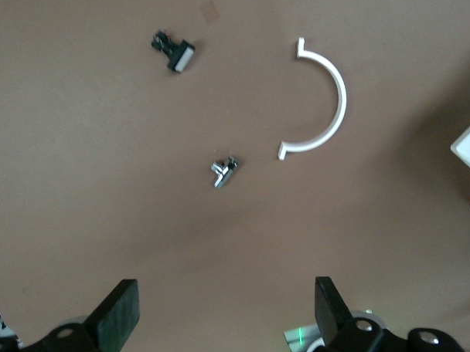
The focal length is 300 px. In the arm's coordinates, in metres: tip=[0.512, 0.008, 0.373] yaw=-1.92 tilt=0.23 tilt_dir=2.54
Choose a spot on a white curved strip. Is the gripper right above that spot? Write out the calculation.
White curved strip: pixel (311, 144)
Spot straight below the gripper: (253, 140)
Gap right in the image ≈ 0.098 m
Gap up in the image ≈ -0.006 m
Image right, in the arm's axes = (cos(yaw), sin(yaw)) = (cos(-1.92), sin(-1.92)) = (-0.342, -0.940)
Image up, in the arm's axes = (-sin(yaw), cos(yaw)) = (0.940, -0.342)
Move = gap right * image right + gap up * image up = 0.098 * (-0.342, -0.940) + (-0.006) * (0.940, -0.342) = (-0.039, -0.090) m
Target = tip + move = (0.512, 0.008) + (-0.039, -0.090) = (0.473, -0.082) m
Length of the move = sqrt((-0.039)^2 + (-0.090)^2) = 0.098 m
Lined up (within 0.02 m)? 0.098 >= 0.02, so no
